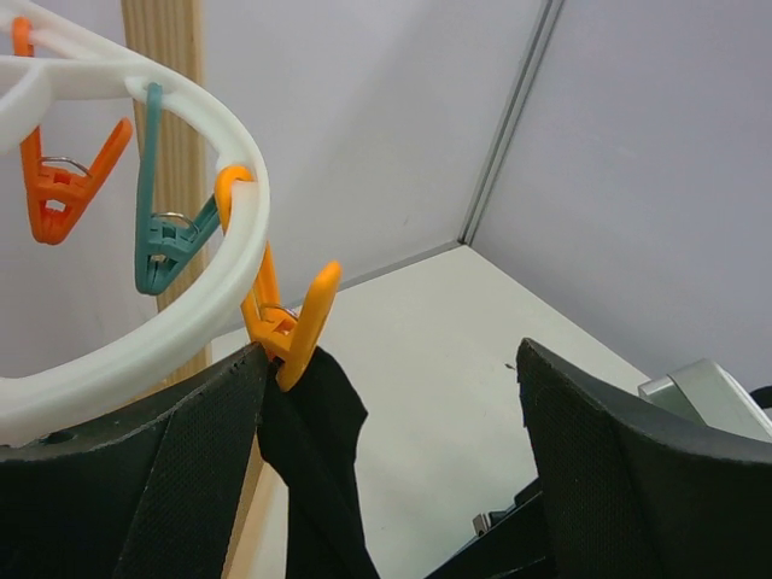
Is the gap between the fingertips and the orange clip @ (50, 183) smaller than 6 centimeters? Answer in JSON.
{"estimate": false}
